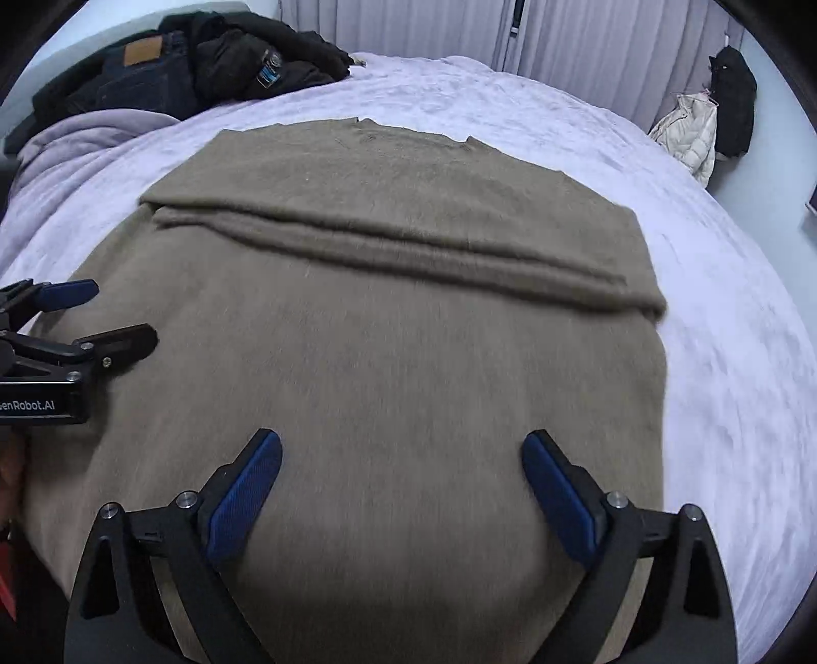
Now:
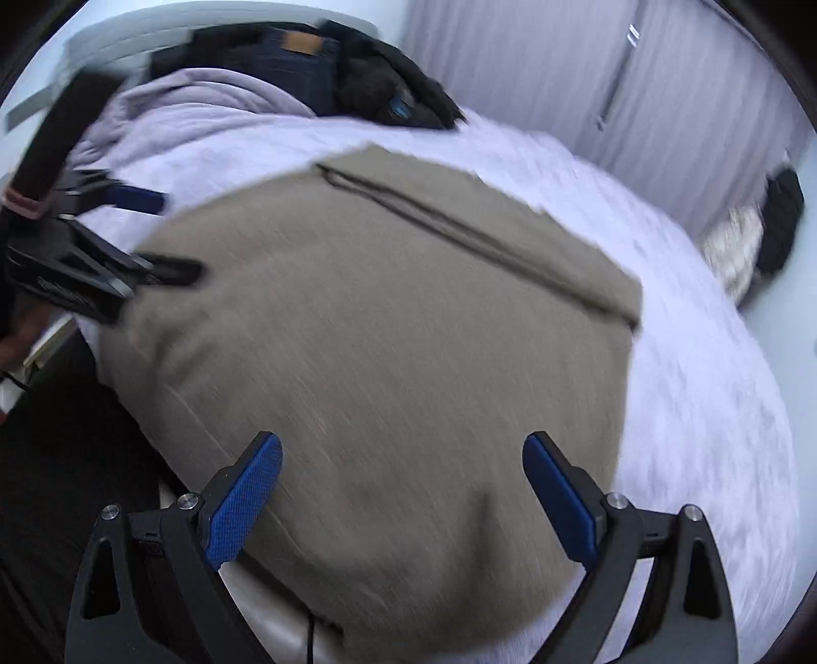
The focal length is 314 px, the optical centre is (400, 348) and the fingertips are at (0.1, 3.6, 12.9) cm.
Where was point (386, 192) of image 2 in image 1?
[222, 210]
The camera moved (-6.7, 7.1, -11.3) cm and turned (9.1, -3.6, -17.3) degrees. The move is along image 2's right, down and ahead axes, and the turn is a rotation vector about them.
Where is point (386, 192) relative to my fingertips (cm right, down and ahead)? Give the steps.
Match in image 1: (222, 210)
Lens distortion: too large to triangulate
Depth ≈ 30.4 cm
Right of the camera ≈ -1.5 cm
Down from the camera ≈ -16.6 cm
Offset = (right, down, depth) - fingertips = (-1.5, -16.6, 30.4) - (0.1, 3.6, 12.9) = (-1.6, -20.2, 17.5) cm
Between the fingers? no
